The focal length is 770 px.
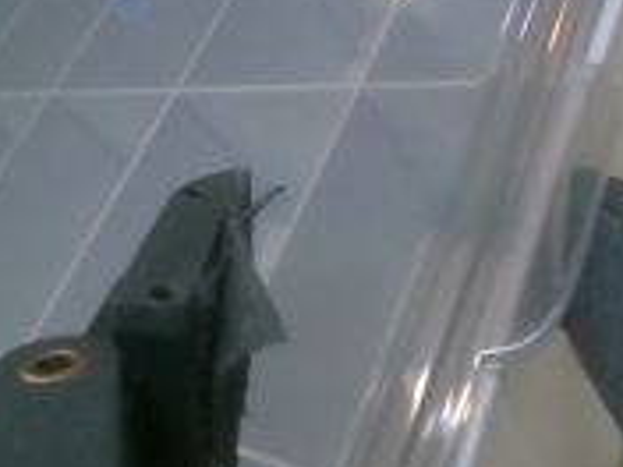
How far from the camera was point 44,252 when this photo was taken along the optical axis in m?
0.205

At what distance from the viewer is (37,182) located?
22.4 cm

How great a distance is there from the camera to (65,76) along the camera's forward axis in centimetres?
24.9

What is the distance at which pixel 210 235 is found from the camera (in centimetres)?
8.6

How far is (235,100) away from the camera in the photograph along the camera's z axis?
194mm

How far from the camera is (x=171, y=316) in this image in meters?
0.071

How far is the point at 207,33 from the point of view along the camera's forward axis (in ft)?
0.701

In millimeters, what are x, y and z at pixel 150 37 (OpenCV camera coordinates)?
(-48, -59, 230)

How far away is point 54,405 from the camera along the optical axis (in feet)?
0.207

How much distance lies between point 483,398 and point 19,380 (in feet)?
0.208

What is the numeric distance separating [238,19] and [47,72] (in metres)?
0.084

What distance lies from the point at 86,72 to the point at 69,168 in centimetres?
3.8

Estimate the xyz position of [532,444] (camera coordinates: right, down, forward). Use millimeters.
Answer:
(30, 29, 107)

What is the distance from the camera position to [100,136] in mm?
220

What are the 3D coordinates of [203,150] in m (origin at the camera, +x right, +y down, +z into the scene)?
(-0.027, -0.021, 0.191)
